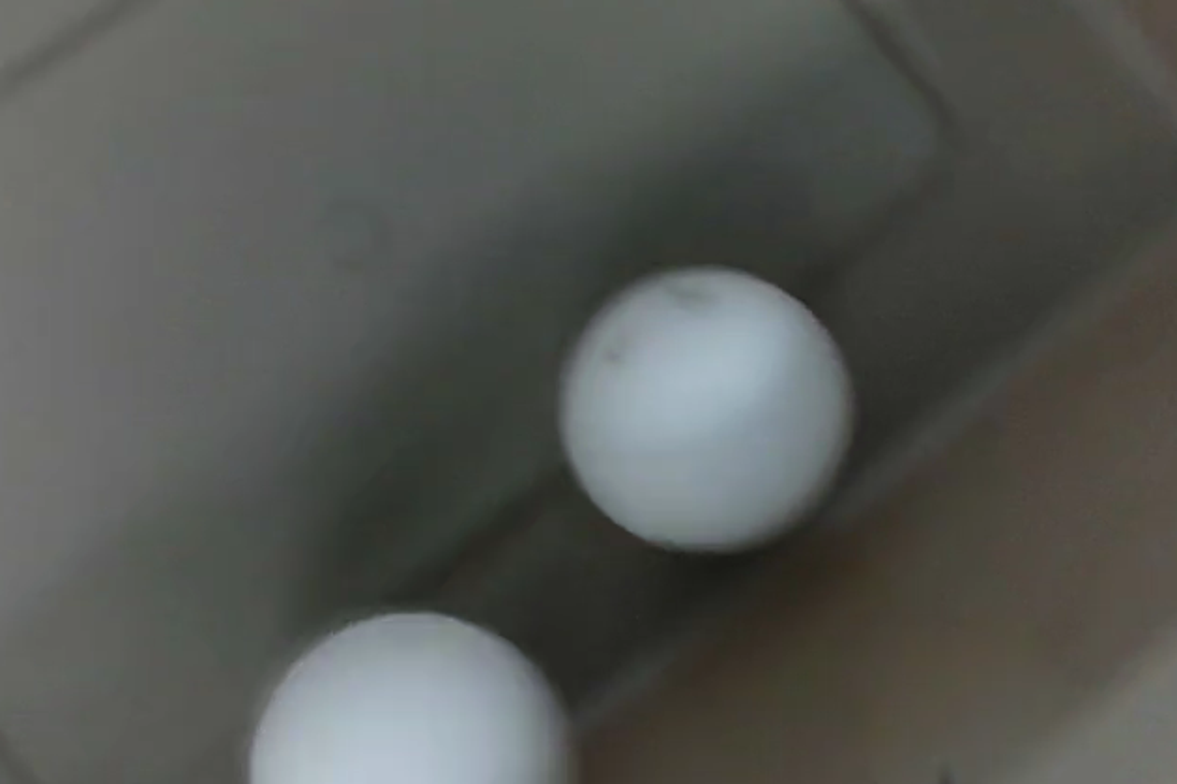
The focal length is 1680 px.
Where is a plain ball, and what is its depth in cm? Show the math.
Position in the image: (412, 745)
Opposite edges: (249, 774), (573, 774)
Size in pixels = 573 - 249 = 324 px
True size ~ 4.3 cm
Distance from the camera = focal length * true size / size in pixels = 1680 * 4.3 / 324 = 22.3 cm
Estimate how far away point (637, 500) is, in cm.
24.2
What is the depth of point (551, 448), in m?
0.260
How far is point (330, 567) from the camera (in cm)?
25.3
